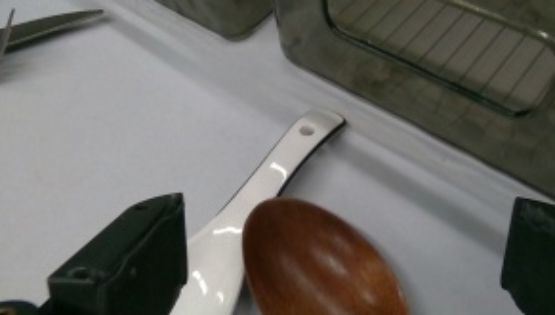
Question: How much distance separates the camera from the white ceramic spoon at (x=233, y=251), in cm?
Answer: 14.2 centimetres

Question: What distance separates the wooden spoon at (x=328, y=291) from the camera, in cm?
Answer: 12.6 centimetres

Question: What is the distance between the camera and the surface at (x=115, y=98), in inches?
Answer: 8.5 inches

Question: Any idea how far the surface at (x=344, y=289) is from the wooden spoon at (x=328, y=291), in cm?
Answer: 0.5 centimetres

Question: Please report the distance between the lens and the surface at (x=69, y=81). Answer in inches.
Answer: 9.0 inches

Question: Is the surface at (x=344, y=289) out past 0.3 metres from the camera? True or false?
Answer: false

